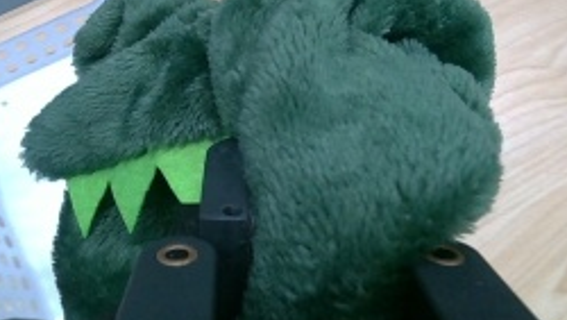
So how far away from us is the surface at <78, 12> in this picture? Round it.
It's about 31 centimetres away.
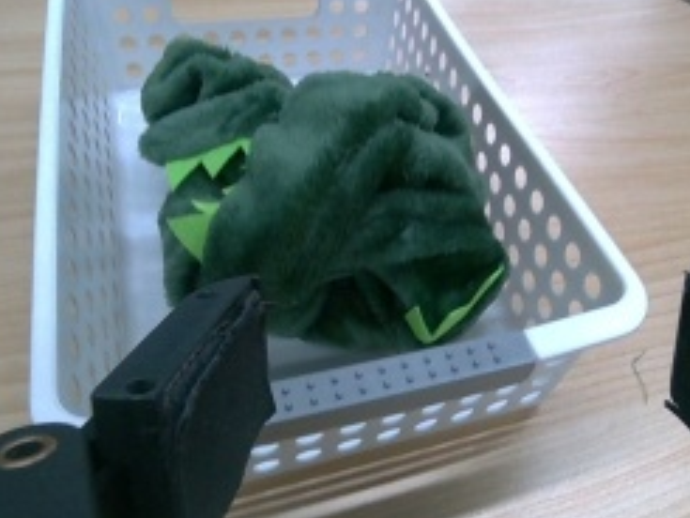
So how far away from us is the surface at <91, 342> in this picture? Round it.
It's about 20 centimetres away.
